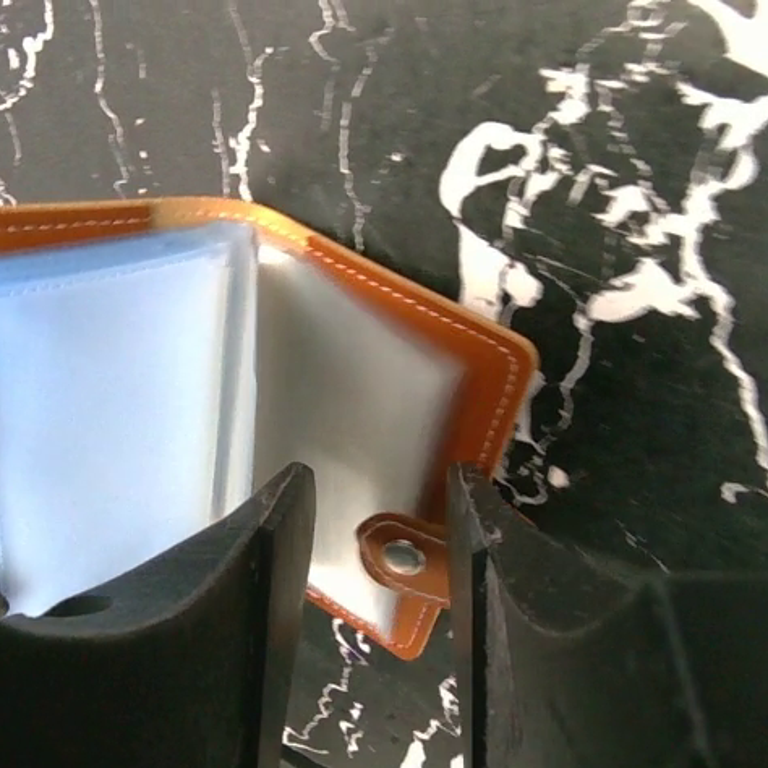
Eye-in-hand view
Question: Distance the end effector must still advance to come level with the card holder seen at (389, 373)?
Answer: Close to 1.8 cm.

